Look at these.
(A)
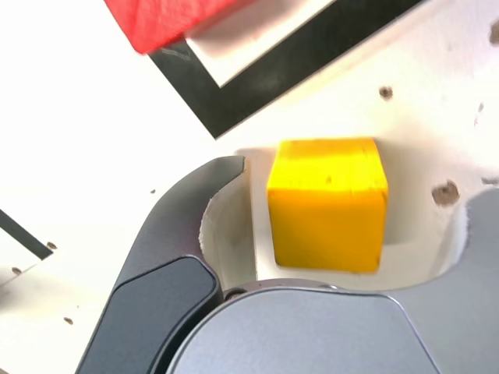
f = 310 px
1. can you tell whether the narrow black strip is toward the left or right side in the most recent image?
left
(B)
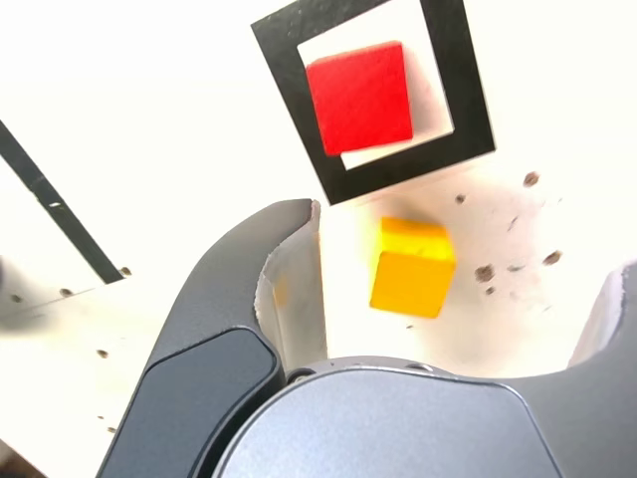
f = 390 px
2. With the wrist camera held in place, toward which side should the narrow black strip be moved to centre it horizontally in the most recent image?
right
